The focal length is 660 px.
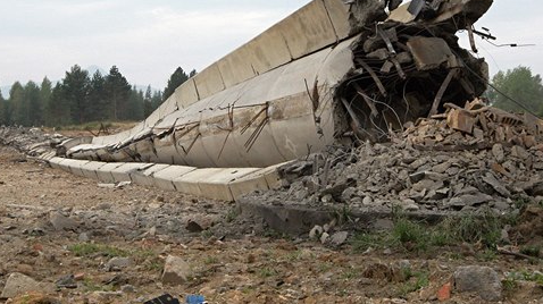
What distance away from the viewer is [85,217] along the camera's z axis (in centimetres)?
881

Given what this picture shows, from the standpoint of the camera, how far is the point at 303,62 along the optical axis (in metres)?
10.8

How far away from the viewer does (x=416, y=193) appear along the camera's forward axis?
7.04 metres

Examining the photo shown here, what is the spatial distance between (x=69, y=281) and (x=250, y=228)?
302 cm

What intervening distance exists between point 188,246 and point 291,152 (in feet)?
12.5

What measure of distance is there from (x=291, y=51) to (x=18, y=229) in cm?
613

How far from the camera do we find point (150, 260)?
5770 mm

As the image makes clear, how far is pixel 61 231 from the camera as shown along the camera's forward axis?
747cm

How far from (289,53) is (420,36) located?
131 inches

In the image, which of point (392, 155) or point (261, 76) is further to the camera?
point (261, 76)

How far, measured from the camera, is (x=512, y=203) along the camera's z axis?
6.74 m

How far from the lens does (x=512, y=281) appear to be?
14.2ft

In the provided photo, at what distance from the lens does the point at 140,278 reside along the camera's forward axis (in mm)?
5124

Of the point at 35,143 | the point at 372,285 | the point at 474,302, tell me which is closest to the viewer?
the point at 474,302

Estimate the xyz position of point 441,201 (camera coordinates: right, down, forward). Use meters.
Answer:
(1.76, 0.51, 6.82)

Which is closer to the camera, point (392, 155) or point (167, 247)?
point (167, 247)

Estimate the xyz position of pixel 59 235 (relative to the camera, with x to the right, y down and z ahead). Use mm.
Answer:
(-2293, 904, 7270)

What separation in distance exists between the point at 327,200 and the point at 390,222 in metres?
0.89

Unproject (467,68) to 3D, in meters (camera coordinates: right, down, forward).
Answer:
(2.85, -1.21, 9.55)

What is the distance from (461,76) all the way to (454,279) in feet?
19.6

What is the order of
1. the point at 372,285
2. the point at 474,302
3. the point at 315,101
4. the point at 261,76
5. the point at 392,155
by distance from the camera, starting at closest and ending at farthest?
the point at 474,302
the point at 372,285
the point at 392,155
the point at 315,101
the point at 261,76

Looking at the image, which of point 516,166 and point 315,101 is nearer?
point 516,166

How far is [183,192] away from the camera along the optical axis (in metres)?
12.1
